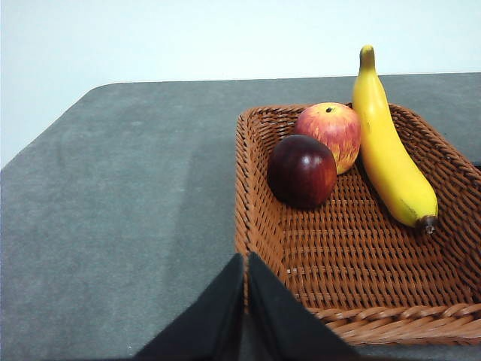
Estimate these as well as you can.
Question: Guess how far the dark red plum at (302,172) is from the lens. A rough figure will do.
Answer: about 29 cm

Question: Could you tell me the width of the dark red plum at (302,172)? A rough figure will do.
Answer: about 6 cm

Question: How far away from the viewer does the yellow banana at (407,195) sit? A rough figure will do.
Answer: about 28 cm

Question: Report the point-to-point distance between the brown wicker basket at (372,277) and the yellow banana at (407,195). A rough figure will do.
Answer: about 8 cm

